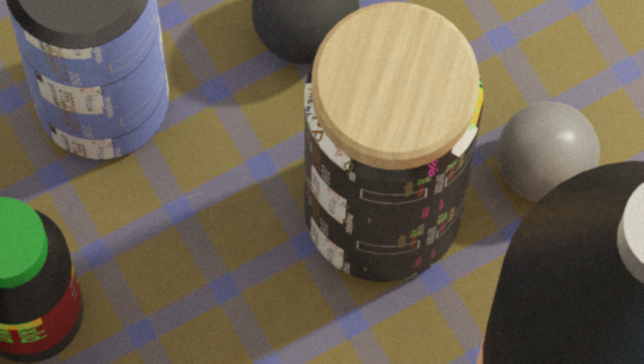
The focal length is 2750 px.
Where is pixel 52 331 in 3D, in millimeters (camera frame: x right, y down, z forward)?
(-101, 56, 1031)

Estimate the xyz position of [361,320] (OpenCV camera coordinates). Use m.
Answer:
(0.015, 0.054, 1.068)

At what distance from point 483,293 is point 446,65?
0.525ft

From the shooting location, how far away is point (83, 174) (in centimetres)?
108.5

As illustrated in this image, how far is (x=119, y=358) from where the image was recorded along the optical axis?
3.485ft

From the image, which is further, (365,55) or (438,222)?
(438,222)

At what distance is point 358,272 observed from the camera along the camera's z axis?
1.060 meters

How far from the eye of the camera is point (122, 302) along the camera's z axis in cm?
106.9

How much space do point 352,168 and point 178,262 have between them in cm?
15.0

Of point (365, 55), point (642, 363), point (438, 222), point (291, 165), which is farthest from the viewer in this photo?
point (291, 165)

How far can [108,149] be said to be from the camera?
1070 mm

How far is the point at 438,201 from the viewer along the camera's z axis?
3.222 feet

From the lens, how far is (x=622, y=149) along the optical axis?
1090 millimetres

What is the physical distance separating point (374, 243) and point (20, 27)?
156 millimetres

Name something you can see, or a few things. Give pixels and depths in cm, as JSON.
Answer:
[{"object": "jar", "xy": [389, 140], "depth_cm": 92.8}]

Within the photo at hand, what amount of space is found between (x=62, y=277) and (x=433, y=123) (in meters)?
0.158

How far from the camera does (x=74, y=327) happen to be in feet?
3.463

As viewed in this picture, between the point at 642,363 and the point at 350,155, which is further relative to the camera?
the point at 350,155
